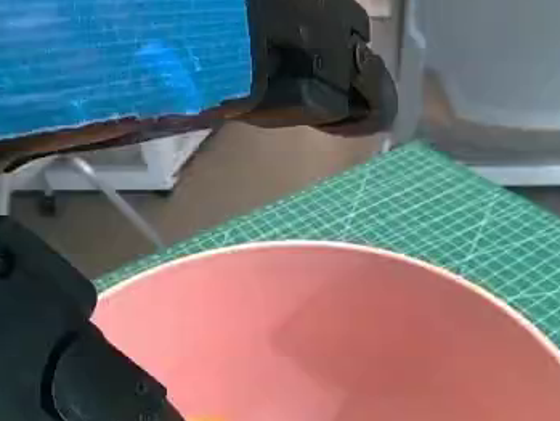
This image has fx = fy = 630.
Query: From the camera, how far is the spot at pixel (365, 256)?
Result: 24.3 cm
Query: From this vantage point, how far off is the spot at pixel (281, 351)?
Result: 26.1 cm
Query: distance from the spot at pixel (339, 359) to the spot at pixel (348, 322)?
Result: 1.7 cm
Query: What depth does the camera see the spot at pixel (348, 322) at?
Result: 25.4 cm
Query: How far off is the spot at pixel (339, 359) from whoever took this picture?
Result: 25.9 cm
